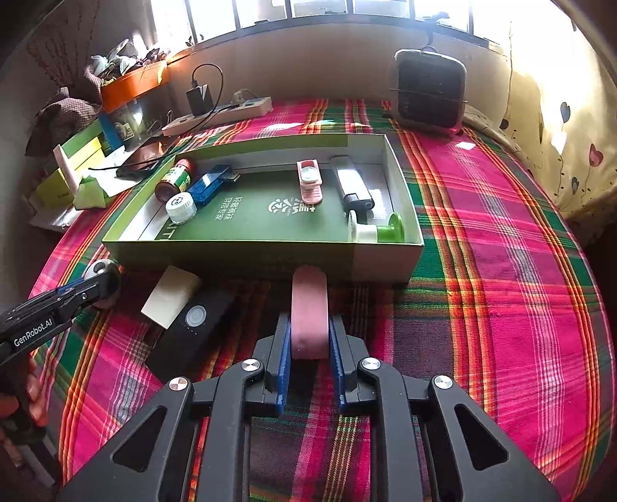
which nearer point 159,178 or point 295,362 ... Point 295,362.
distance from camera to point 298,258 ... 0.130 m.
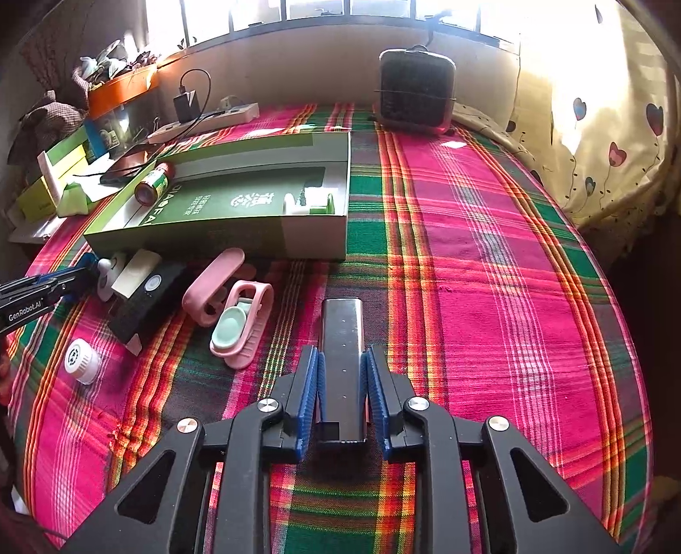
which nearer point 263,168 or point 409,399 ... Point 409,399.
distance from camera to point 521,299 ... 0.147 m.
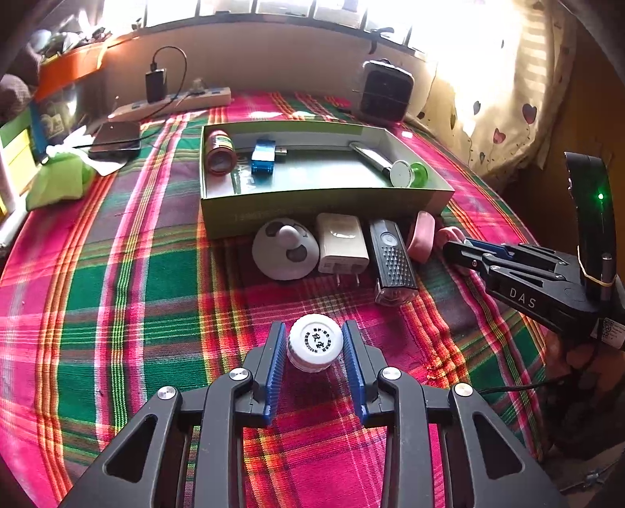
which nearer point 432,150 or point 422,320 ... Point 422,320.
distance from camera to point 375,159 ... 0.272 m.
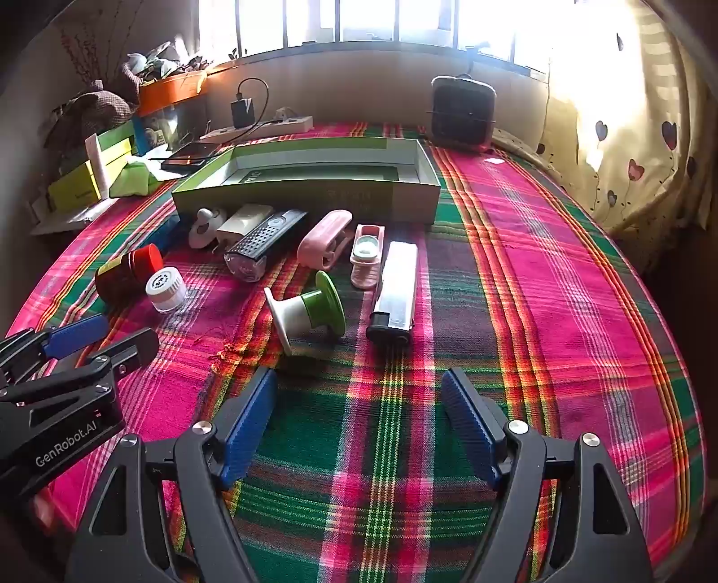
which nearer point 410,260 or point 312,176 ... Point 410,260.
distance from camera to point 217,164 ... 0.270 m.
